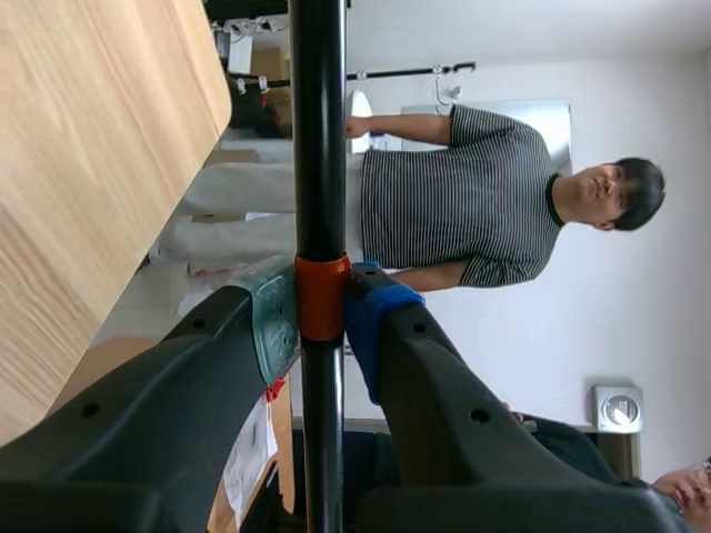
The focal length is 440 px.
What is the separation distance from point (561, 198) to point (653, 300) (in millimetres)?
1576

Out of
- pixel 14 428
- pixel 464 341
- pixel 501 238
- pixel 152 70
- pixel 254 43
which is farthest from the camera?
pixel 464 341

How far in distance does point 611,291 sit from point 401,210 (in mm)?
1706

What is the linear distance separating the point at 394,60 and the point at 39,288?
2434 millimetres

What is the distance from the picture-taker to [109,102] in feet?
1.251

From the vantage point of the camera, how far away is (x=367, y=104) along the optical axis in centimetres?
231.1

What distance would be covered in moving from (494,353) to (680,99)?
166.4 cm

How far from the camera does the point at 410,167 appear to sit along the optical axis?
1.212 m

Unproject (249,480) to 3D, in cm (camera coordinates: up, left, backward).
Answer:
(-33.6, 17.6, -67.1)

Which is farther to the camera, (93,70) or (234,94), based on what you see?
(234,94)

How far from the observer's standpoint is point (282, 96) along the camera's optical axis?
2340 mm

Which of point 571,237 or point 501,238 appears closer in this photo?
point 501,238

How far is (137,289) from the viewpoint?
1.663m

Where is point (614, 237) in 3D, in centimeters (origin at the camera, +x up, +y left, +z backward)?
(14.6, -136.1, -232.5)

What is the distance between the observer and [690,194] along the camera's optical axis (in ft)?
7.409

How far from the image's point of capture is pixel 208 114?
22.33 inches

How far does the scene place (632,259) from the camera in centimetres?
231.3

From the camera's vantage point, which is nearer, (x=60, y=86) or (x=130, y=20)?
(x=60, y=86)

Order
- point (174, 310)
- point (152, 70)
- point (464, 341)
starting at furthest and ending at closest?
point (464, 341) > point (174, 310) > point (152, 70)

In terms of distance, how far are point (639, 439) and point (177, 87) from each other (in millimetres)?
2759

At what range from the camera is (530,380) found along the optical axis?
2.404 meters

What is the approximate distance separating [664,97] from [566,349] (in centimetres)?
143.7

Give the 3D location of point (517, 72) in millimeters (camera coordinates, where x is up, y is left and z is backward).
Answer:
(1067, -861, -2401)
